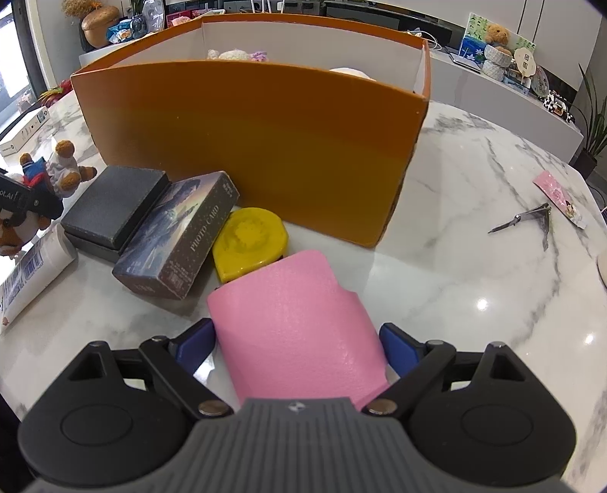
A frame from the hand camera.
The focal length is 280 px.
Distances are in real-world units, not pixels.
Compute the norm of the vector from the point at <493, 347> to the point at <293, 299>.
distance from the point at <493, 347> to the point at <293, 299> is roughly 8.3 centimeters
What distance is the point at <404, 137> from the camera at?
The camera sees the point at <404, 137> at a depth of 12.6 centimeters.
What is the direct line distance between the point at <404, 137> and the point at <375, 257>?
A straight line from the point at <404, 137> to the point at <375, 257> would be 9.5 centimeters long.
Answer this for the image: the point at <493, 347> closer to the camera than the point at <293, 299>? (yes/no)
yes
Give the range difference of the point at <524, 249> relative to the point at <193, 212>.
The distance from the camera to the point at <524, 249> exceeds that to the point at <193, 212> by 5.5 centimeters.
